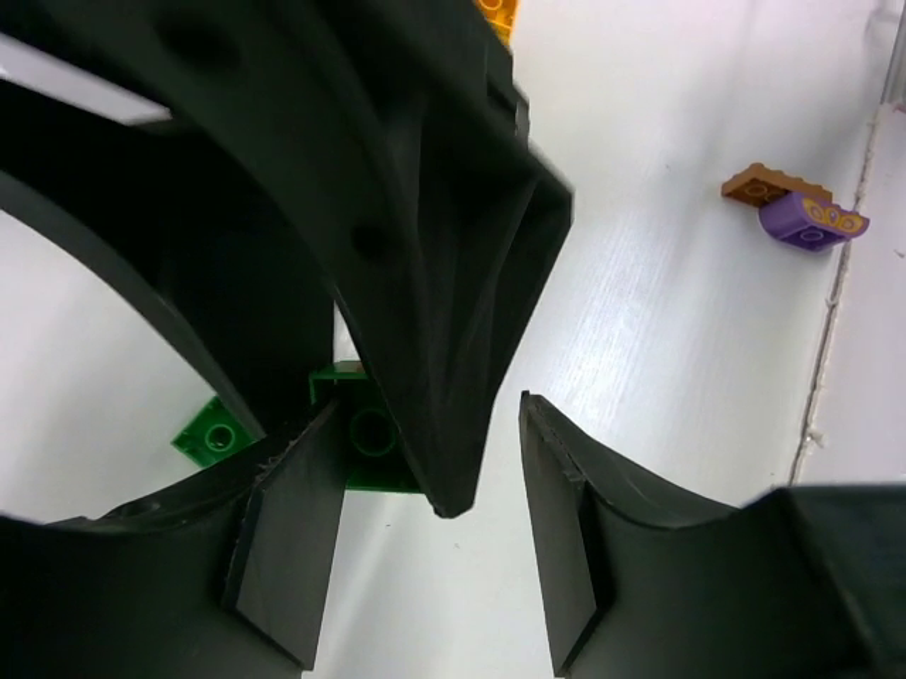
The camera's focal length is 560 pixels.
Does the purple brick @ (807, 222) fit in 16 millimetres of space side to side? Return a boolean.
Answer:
False
